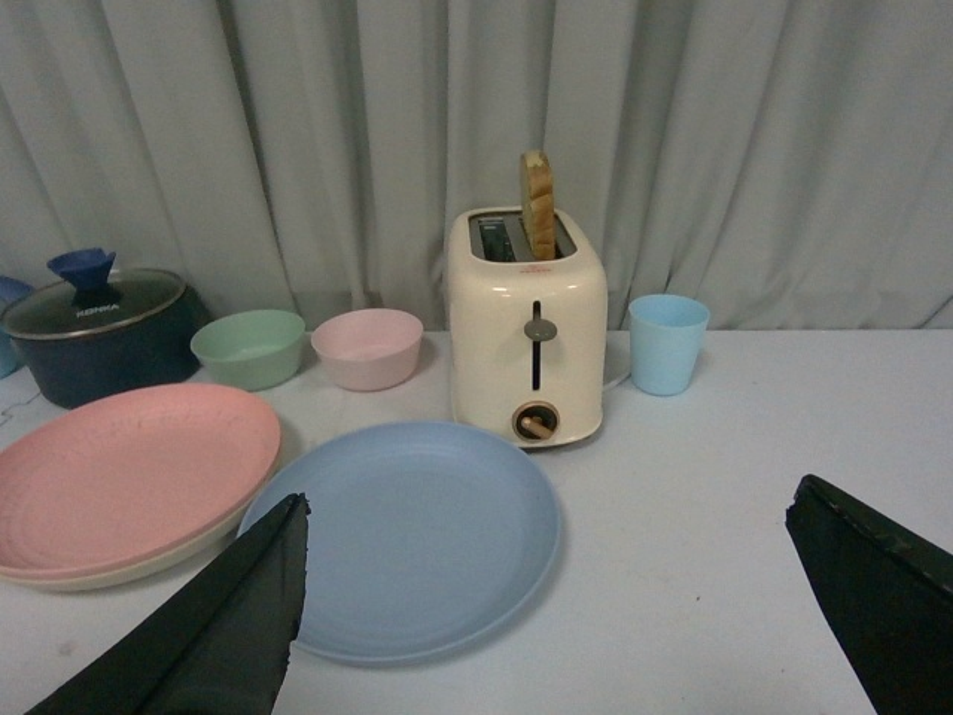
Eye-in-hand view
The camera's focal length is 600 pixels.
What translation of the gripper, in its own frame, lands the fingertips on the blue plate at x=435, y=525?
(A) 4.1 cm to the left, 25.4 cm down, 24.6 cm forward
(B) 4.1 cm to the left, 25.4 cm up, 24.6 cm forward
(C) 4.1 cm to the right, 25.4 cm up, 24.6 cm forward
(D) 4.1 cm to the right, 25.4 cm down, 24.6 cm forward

A

